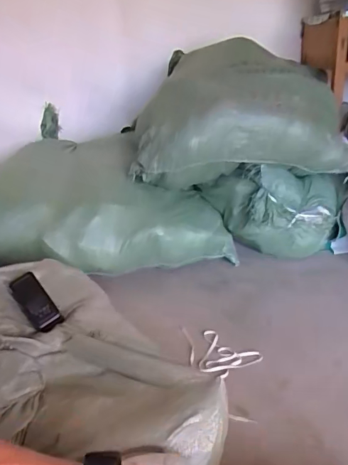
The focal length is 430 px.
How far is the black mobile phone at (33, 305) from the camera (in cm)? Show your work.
Edges: (17, 277), (53, 328)
True size parallel to the image plane ≈ 13.0 cm
Size in the image = sqrt((53 - 17)^2 + (328 - 277)^2) = 62 px
Depth = focal length * true size / size in the image = 430 * 13.0 / 62 = 90.2 cm
